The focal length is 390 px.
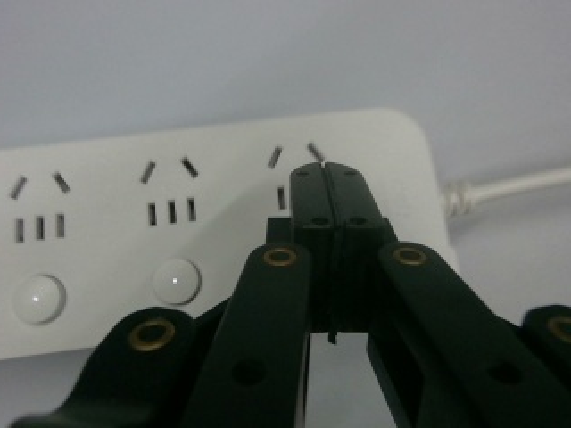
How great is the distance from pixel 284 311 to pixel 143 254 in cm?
7.8

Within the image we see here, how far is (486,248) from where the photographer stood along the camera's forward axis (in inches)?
6.13

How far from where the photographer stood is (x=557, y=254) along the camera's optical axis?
0.509 feet

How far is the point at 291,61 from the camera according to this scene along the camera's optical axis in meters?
0.172

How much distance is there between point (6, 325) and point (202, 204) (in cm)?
6.9

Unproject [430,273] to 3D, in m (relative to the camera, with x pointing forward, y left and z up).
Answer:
(0.067, -0.026, -0.011)

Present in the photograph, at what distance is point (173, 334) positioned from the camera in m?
0.061

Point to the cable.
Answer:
(561, 173)

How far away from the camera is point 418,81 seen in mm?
170

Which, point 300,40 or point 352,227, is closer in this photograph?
point 352,227

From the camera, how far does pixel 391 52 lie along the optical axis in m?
0.173

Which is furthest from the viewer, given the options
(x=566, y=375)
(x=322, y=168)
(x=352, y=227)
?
(x=322, y=168)

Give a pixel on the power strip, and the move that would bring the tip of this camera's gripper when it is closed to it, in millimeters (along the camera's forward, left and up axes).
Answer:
(97, 250), offset (17, 67, -16)

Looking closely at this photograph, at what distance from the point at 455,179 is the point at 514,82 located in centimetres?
5.5

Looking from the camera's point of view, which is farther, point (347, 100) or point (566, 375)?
point (347, 100)

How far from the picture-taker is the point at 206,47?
173mm

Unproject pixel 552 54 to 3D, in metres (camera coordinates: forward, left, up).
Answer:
(0.173, -0.123, 0.073)

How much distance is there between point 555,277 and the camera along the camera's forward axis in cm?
15.3
